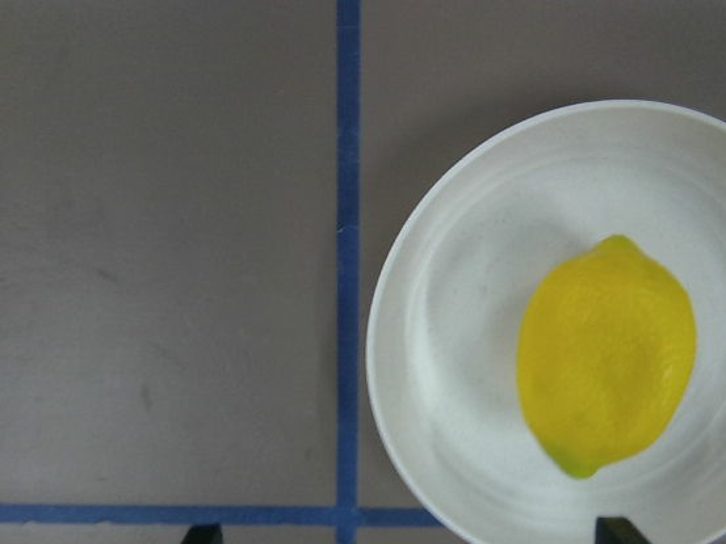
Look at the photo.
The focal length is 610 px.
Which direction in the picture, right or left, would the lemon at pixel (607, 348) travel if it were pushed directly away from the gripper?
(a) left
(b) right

b

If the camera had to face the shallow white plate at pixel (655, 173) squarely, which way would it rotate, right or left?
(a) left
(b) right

b

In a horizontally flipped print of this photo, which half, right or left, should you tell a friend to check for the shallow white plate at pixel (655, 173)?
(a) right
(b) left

b

